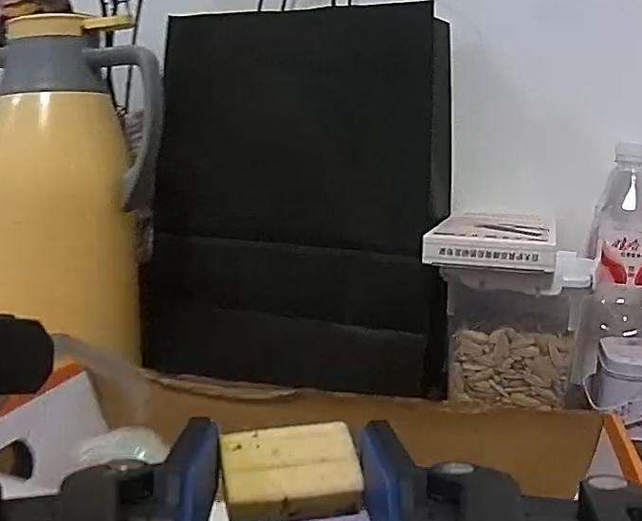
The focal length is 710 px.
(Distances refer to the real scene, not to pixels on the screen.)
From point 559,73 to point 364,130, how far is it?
0.658 ft

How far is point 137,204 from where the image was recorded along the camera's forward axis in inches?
21.07

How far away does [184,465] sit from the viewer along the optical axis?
11.0cm

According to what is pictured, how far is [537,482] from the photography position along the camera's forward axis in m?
0.38

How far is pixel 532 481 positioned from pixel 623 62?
0.40m

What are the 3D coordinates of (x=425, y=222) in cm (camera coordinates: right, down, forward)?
(8.0, -2.9, 53.9)

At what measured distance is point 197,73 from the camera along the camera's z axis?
60.3 cm

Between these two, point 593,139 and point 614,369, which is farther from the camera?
point 593,139

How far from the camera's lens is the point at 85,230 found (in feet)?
1.66

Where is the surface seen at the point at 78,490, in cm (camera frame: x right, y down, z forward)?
(-3.2, 3.1, 8.7)

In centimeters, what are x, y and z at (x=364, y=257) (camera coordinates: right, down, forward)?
(3.5, -0.3, 56.1)

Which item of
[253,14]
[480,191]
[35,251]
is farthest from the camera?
[480,191]

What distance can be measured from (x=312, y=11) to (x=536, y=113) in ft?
0.73

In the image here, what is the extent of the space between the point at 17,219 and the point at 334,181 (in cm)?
25.0

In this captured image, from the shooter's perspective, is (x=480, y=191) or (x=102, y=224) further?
(x=480, y=191)

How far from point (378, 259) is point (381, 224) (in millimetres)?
27

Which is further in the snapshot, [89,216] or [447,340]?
[447,340]

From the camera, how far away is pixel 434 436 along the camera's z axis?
0.39m

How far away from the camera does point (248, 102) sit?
0.59m

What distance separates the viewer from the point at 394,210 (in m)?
0.55

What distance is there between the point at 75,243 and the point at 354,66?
10.09 inches

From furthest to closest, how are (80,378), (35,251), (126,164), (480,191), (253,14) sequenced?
1. (480,191)
2. (253,14)
3. (126,164)
4. (35,251)
5. (80,378)

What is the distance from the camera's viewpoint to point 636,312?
1.833 ft
